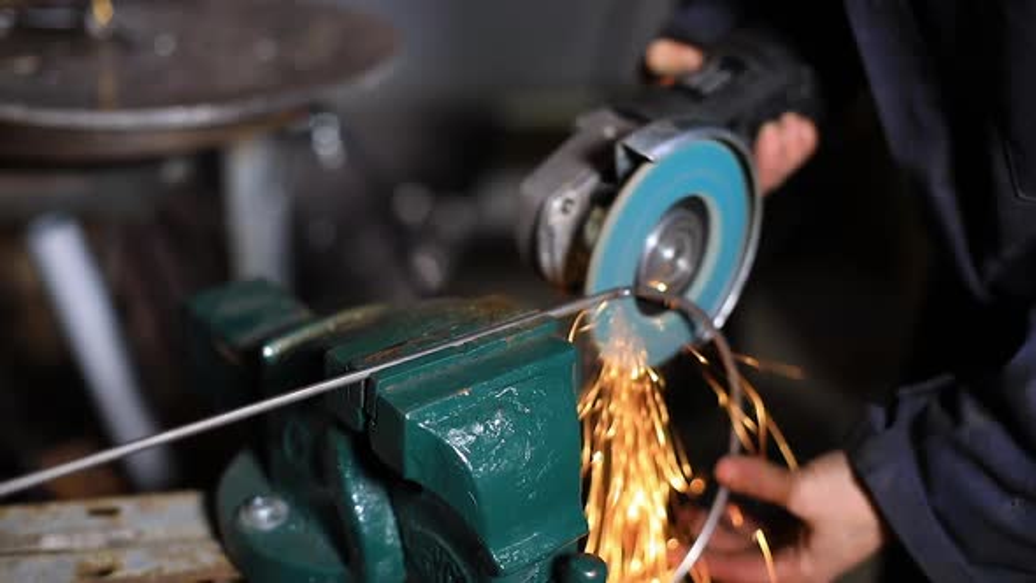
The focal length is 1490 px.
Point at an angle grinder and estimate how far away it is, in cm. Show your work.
Position in the image: (666, 188)
Edge pixels: (582, 290), (782, 44)
Span in pixels = √((782 − 582)² + (290 − 44)²) = 317 px
Real span ≈ 16.1 cm
Distance = focal length × real span ÷ span in pixels = 1490 × 16.1 ÷ 317 = 75.7 cm
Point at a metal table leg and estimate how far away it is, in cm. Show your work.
Position in the image: (97, 341)
Edge pixels: (44, 218), (157, 485)
Span in pixels = √((157 − 44)² + (485 − 218)²) = 290 px
Real span ≈ 24.2 cm
Distance = focal length × real span ÷ span in pixels = 1490 × 24.2 ÷ 290 = 124.3 cm
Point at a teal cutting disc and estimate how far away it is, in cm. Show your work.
Position in the image: (678, 239)
Edge pixels: (604, 345), (727, 134)
Span in pixels = √((727 − 604)² + (345 − 134)²) = 244 px
Real span ≈ 12.4 cm
Distance = focal length × real span ÷ span in pixels = 1490 × 12.4 ÷ 244 = 75.7 cm
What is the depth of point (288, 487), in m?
0.704
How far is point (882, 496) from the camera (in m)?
0.745
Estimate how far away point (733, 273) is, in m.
0.798
